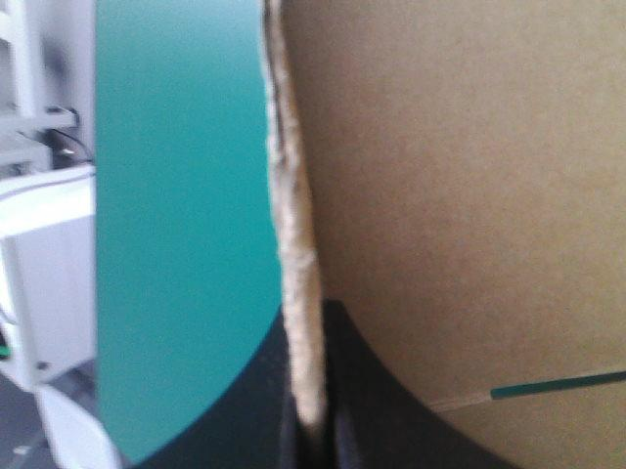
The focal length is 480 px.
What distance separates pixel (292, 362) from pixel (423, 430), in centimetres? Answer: 2.8
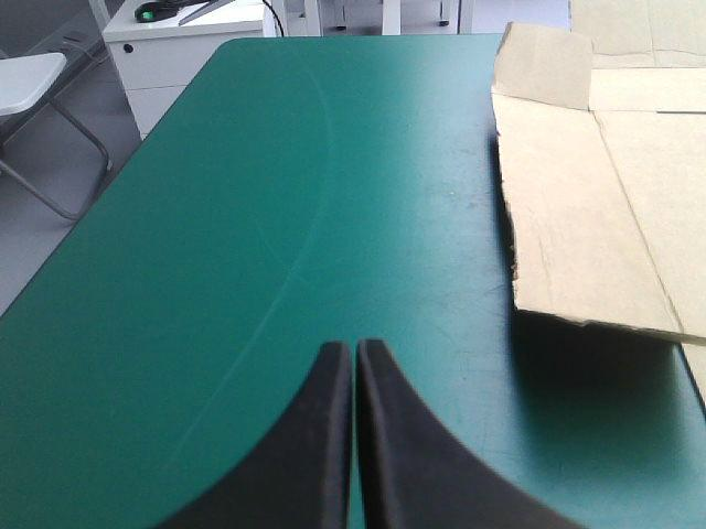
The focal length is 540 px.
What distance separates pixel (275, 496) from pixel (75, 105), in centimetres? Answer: 264.1
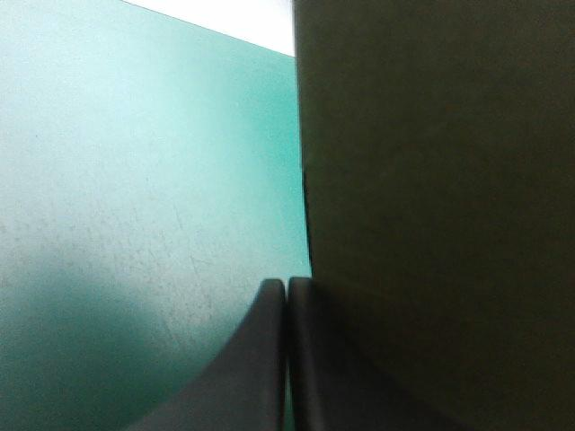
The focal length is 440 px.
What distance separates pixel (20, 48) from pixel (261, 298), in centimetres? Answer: 41.5
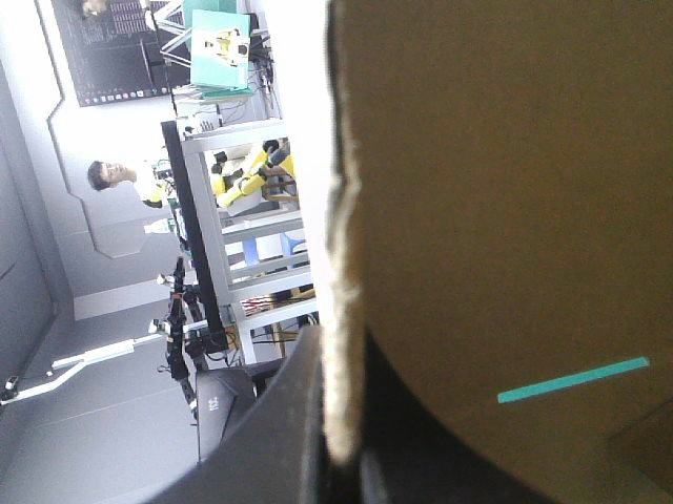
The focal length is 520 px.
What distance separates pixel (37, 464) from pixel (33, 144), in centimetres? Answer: 223.4
